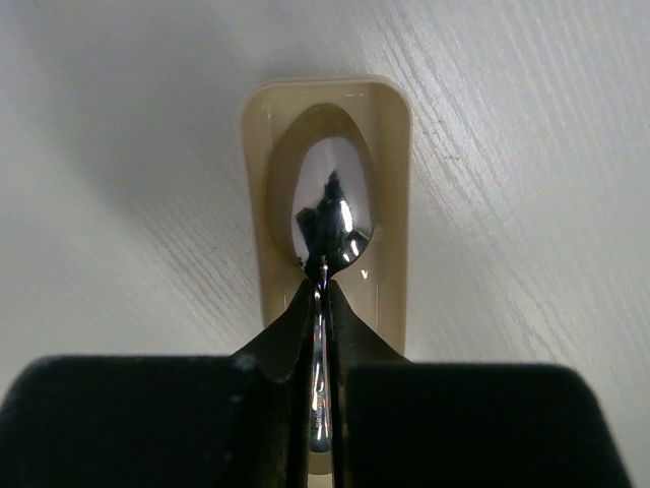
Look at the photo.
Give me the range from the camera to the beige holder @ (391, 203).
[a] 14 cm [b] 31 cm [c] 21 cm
[a] 14 cm
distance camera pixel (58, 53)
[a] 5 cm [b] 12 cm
[b] 12 cm
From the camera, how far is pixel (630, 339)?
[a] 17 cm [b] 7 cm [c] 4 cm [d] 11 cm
[a] 17 cm
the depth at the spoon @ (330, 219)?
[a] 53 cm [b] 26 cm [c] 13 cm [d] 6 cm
[c] 13 cm
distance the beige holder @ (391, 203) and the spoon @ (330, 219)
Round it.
3 cm.
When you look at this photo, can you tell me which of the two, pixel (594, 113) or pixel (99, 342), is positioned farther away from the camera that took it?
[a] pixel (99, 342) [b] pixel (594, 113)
[a] pixel (99, 342)
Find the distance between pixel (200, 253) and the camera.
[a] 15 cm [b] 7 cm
[a] 15 cm
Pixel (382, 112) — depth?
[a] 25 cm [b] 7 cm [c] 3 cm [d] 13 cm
[d] 13 cm
